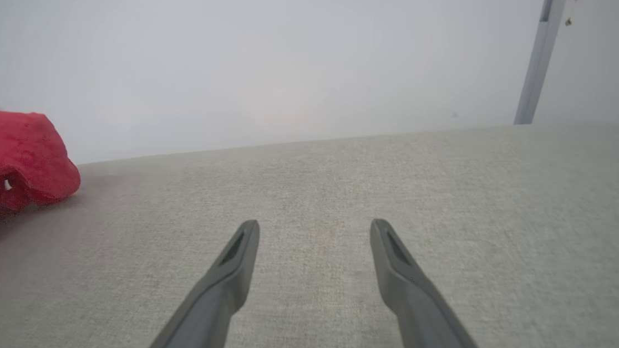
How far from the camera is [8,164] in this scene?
23.5cm

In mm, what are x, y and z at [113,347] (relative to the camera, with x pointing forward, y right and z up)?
(154, -116, -103)

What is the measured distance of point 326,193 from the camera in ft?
0.80

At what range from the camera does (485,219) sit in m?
0.19

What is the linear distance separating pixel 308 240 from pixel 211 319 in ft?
0.43

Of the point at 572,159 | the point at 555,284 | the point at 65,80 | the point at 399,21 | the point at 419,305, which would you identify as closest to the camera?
the point at 419,305

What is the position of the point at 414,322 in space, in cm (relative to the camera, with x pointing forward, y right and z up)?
(6.6, 2.6, -3.7)

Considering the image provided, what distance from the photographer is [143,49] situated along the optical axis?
0.46m

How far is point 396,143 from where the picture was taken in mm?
315

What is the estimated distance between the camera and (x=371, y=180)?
24.9cm

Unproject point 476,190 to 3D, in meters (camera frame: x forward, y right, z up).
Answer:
(0.217, 0.133, -0.013)

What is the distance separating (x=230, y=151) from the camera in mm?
372

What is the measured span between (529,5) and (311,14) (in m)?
0.31

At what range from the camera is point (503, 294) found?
0.471 ft

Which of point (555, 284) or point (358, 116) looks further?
point (358, 116)

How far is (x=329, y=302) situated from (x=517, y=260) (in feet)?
0.38

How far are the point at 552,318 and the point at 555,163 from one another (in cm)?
16.6

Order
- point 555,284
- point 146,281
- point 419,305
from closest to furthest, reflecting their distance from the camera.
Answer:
point 419,305, point 555,284, point 146,281

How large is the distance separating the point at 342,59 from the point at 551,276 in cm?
38.9

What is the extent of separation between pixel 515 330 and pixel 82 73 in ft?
2.25

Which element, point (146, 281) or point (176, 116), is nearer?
point (146, 281)

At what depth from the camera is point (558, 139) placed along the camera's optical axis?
0.900ft

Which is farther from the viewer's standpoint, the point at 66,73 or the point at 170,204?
the point at 66,73
